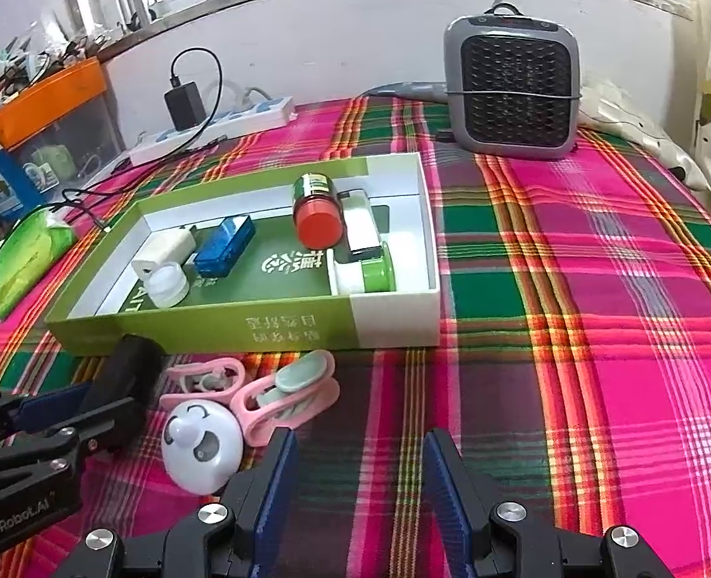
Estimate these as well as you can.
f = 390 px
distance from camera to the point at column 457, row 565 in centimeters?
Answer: About 6.7 centimeters.
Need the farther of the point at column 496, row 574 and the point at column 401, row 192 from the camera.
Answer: The point at column 401, row 192.
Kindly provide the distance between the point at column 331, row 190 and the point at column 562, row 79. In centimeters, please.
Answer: About 21.7 centimeters.
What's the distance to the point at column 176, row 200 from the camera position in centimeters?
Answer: About 29.9 centimeters.
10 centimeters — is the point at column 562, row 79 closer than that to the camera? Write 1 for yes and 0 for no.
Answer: 0
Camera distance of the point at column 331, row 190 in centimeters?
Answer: About 25.7 centimeters.
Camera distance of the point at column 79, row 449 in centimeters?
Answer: About 11.5 centimeters.
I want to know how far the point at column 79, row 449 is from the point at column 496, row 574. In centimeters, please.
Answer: About 14.9 centimeters.
